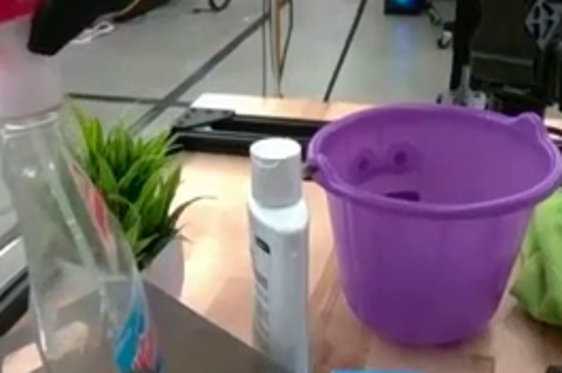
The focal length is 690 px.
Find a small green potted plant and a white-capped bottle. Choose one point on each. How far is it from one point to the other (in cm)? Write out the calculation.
Small green potted plant: pixel (132, 170), depth ≈ 44.3 cm
White-capped bottle: pixel (278, 215), depth ≈ 35.7 cm
Gap in the image plane ≈ 10.3 cm
Depth gap = 44.3 − 35.7 = 8.6 cm
Total distance = √(gap in the image plane² + depth gap²) = √(10.3² + 8.6²) = 13.4 cm
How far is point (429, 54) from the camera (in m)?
3.497
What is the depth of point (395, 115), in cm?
52.3
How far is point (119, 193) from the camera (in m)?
0.441
